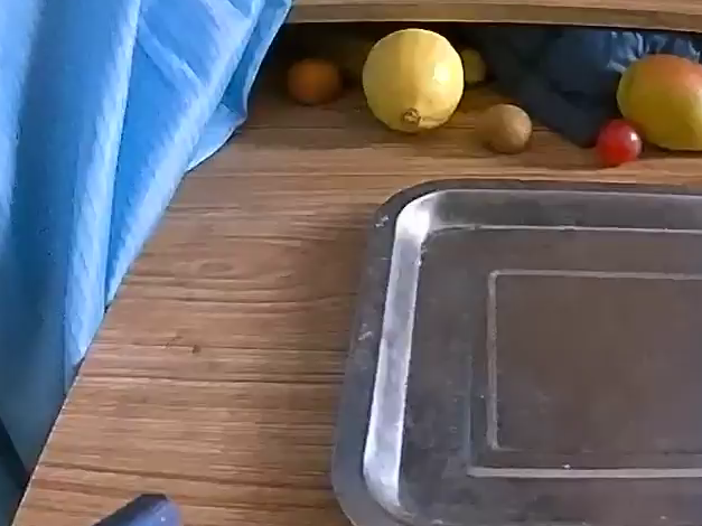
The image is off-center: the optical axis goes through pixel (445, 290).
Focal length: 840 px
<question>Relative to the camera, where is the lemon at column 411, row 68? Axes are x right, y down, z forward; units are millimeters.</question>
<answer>-20, -120, 428</answer>
